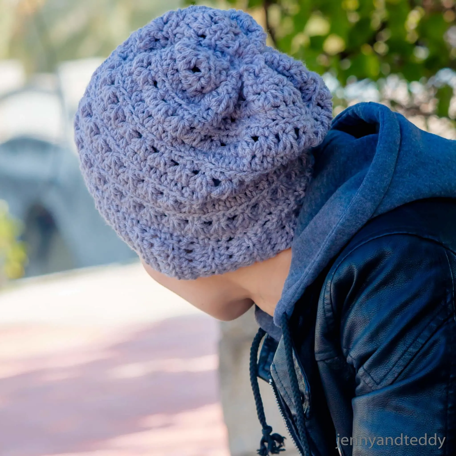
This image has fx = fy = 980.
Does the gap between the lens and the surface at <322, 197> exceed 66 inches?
No.
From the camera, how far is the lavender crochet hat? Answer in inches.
38
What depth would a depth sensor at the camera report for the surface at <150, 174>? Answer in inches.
38
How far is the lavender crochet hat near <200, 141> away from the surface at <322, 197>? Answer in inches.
5
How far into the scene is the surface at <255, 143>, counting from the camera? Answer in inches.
37
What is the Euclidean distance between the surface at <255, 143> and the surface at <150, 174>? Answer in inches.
4
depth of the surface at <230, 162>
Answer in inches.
37
